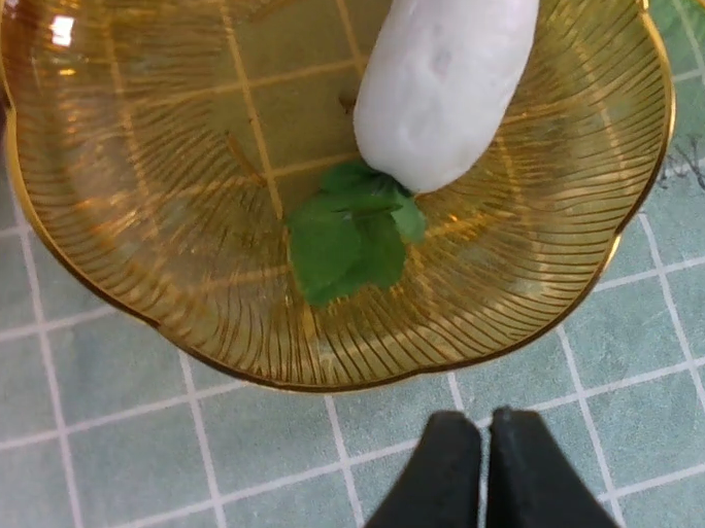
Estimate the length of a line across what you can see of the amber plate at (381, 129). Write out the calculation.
Physical span: about 23.9 cm
Endpoints: (8, 129), (671, 129)
Apparent span = 671 - 8 = 663 px
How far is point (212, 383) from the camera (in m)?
0.35
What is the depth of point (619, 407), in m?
0.37
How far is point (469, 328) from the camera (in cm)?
34.7
